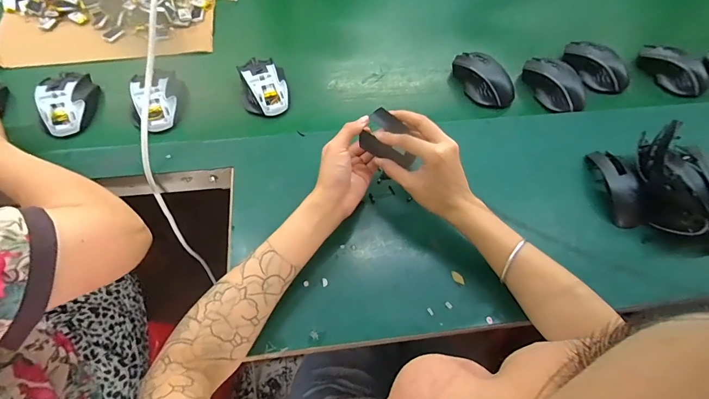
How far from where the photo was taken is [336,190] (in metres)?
0.40

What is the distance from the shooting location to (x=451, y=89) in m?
0.62

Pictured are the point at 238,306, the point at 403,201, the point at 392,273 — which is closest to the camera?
the point at 238,306

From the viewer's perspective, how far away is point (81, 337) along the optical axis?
53.4 centimetres

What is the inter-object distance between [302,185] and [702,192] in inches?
19.86

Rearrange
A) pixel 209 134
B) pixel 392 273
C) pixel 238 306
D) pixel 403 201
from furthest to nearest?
pixel 209 134
pixel 403 201
pixel 392 273
pixel 238 306

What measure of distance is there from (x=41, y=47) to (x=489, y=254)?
2.557ft

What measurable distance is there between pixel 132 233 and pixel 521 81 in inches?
24.91

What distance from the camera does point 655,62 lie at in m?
0.61

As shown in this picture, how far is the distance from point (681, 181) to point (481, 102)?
11.03 inches

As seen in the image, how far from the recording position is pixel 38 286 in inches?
12.66

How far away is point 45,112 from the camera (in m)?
0.52

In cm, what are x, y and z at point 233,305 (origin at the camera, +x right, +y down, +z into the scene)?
(-12.0, 10.5, 36.5)

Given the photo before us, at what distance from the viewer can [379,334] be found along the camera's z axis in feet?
1.38

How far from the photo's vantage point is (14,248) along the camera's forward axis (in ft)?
1.01

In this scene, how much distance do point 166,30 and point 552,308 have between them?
0.71 m

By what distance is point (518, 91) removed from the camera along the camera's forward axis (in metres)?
0.62

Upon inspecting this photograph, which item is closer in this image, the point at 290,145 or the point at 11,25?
the point at 290,145

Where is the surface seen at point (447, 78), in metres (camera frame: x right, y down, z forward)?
(0.160, -0.209, 0.634)

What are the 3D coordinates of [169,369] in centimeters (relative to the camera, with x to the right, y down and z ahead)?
(-17.2, 15.8, 34.1)

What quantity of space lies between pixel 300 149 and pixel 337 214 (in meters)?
0.15

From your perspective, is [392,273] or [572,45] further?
[572,45]
